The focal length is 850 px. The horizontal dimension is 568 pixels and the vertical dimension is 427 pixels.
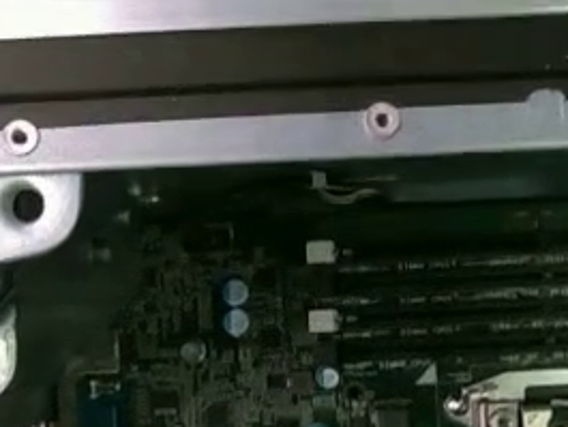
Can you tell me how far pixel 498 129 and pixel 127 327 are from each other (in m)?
0.173

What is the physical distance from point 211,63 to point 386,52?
0.024 m

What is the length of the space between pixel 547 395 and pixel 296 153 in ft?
0.568

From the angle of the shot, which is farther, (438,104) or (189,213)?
(189,213)

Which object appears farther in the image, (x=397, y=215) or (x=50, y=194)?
(x=397, y=215)

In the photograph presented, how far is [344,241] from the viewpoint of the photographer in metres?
0.264

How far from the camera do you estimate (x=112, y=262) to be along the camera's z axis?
19.2 centimetres

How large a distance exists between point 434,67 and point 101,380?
175 millimetres

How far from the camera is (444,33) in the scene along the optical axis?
0.385 feet

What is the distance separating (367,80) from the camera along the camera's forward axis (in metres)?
0.118

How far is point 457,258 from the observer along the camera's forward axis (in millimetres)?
263

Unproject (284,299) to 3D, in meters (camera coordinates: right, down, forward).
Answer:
(0.000, 0.027, 0.263)

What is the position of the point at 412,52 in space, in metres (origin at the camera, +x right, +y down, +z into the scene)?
(0.018, -0.022, 0.117)

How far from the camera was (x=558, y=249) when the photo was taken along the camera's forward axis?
26.2cm

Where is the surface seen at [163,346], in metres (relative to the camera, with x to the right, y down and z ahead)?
(-0.037, 0.041, 0.264)

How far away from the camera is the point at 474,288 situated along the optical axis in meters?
0.261

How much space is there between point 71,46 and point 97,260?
0.070m

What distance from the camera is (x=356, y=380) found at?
261mm

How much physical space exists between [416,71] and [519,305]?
0.528ft

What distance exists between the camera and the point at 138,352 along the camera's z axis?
26.4cm
